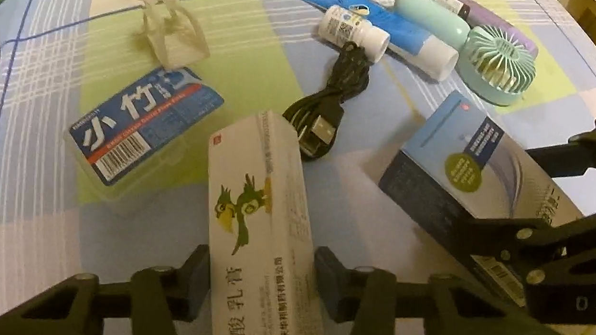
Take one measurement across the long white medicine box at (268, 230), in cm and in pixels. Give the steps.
Actual size ~ 4.2 cm
Edges: (209, 233), (310, 229)
Size in the image = sqrt((310 - 209)**2 + (233 - 229)**2) = 101 px
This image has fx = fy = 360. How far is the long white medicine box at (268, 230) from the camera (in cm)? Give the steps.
Depth = focal length * actual size / size in the image = 360 * 4.2 / 101 = 15.0 cm
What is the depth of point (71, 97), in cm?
22.2
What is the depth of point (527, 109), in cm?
23.6
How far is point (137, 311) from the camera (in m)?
0.076
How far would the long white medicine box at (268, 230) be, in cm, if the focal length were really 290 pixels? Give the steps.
Depth = focal length * actual size / size in the image = 290 * 4.2 / 101 = 12.1 cm
